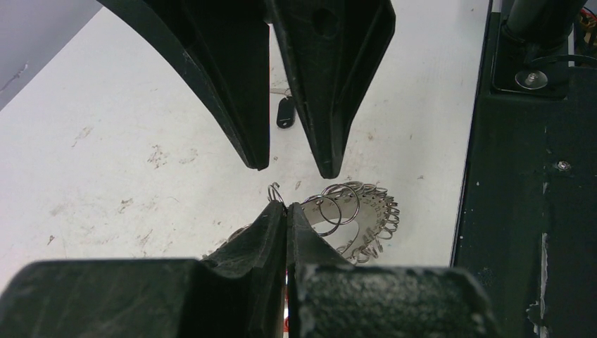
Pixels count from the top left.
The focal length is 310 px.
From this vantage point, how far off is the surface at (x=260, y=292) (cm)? Somewhere near 6.8 cm.
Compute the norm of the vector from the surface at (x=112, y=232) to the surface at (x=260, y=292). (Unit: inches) That's roughly 13.5 in.
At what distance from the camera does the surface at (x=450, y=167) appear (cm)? It's 30.5 cm away.
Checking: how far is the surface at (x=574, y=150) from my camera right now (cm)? Estimated at 28.6 cm.
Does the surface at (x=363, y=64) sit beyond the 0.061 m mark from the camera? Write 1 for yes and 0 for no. 1
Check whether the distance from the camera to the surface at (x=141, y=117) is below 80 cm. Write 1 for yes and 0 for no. 1
